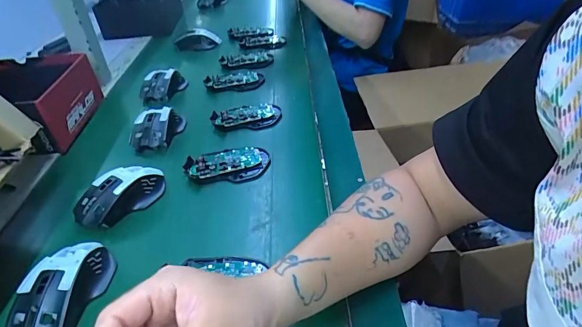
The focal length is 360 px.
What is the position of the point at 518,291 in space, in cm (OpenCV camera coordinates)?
(34.3, 19.3, 54.9)

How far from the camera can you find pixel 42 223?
0.624m

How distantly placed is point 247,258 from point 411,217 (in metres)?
0.174

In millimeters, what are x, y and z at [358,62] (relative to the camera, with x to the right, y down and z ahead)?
(189, -281, 1017)

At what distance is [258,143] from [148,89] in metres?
0.265

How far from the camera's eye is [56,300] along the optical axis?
0.330m

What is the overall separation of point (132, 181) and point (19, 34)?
76.5 centimetres

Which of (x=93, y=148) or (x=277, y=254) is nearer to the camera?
(x=277, y=254)

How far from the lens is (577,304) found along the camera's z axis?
23.4 centimetres

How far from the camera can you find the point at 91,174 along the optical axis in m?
0.693

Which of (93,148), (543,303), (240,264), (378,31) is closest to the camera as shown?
(543,303)

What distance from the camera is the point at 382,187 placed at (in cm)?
36.1

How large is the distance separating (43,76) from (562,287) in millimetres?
783

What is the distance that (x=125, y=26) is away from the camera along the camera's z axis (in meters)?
1.062

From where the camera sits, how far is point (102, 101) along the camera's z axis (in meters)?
0.713

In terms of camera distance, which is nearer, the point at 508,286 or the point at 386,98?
the point at 508,286

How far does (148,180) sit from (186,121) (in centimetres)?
18.9

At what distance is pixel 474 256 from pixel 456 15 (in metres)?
2.020

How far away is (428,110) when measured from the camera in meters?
1.075

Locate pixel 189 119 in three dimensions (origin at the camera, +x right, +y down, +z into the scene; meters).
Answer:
(-0.177, -0.078, 0.639)

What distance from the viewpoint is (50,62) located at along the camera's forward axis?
25.29 inches

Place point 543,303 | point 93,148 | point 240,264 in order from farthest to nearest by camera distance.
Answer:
point 93,148
point 240,264
point 543,303

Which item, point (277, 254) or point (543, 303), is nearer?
point (543, 303)
